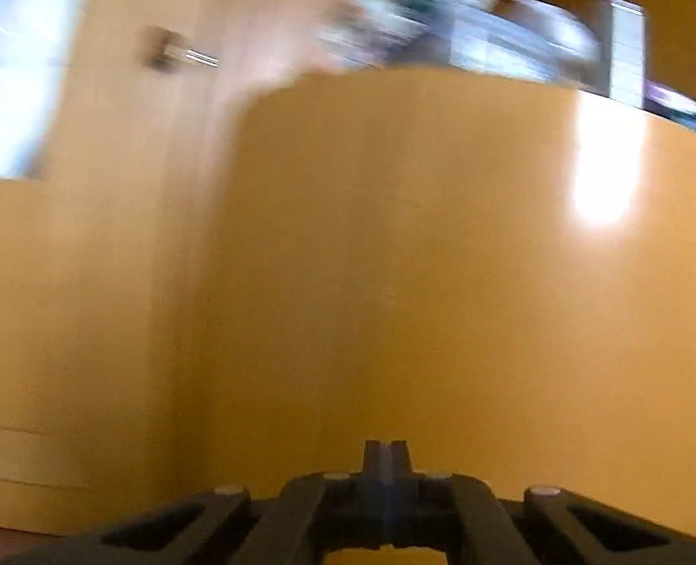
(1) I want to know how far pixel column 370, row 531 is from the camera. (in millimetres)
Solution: Roughly 95 millimetres.
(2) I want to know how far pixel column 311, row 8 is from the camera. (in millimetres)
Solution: Roughly 1029 millimetres.
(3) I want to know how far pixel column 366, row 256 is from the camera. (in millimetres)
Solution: Roughly 626 millimetres.
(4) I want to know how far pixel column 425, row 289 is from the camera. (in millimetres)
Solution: Roughly 563 millimetres.
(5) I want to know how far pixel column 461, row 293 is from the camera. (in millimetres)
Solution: Roughly 535 millimetres.
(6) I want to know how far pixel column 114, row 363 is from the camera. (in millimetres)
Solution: Roughly 1044 millimetres.
